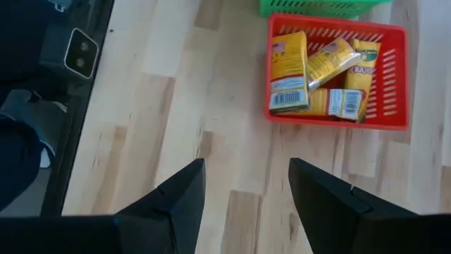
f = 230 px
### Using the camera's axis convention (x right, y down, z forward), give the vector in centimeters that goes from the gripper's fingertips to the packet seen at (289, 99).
(4.6, -4.5, 10.7)

